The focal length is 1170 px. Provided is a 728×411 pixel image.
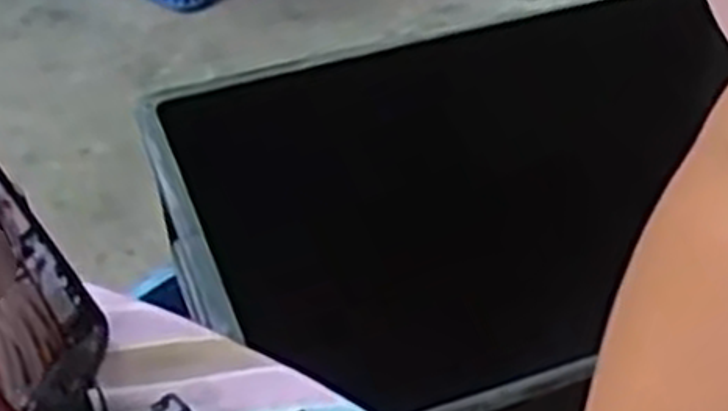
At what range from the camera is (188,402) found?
55.7 cm

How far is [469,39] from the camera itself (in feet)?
3.649

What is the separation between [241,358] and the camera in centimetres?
57.6

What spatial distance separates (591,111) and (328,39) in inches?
38.00

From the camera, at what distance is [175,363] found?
57.4cm

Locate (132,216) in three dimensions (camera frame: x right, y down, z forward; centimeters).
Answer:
(-37.5, 1.8, 193.5)

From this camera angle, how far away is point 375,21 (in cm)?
213.1

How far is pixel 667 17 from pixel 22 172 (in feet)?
4.175

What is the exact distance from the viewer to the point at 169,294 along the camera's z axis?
1.314 meters

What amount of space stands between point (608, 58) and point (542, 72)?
0.074 meters

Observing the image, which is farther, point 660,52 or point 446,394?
point 446,394

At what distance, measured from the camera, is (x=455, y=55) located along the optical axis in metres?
1.130

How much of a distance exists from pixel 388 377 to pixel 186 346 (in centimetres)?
100.1

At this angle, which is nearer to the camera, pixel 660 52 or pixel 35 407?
pixel 35 407

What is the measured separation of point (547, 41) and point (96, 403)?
73.2 cm

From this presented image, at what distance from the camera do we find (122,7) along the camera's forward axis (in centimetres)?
241.3

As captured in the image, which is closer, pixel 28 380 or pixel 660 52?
pixel 28 380

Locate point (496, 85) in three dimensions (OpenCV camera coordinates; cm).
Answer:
(13.7, -12.5, 120.2)

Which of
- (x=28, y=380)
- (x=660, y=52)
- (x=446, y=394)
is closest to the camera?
(x=28, y=380)

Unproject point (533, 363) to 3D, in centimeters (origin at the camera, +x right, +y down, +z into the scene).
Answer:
(22.9, 21.3, 155.9)

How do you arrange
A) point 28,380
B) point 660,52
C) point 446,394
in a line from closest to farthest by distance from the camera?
point 28,380 < point 660,52 < point 446,394

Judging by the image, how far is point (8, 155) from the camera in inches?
82.68
